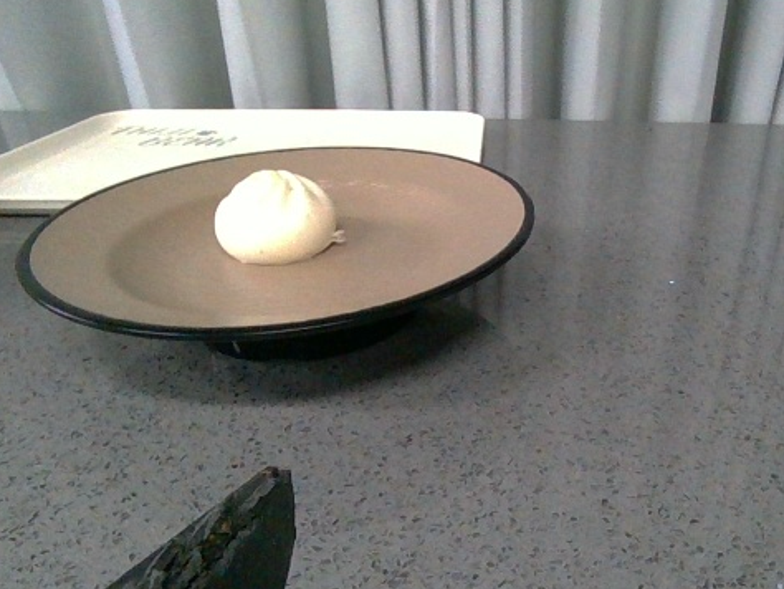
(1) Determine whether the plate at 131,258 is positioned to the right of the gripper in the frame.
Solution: Nope.
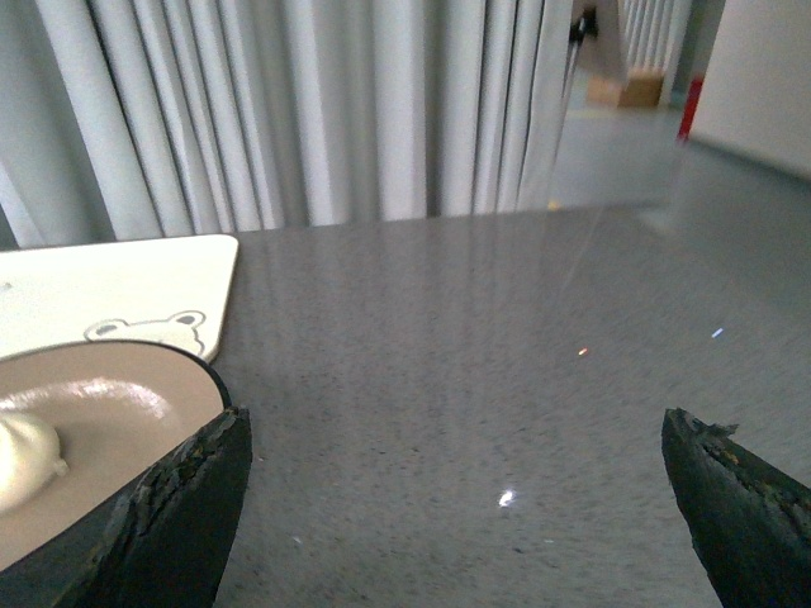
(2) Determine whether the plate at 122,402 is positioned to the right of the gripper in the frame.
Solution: Nope.
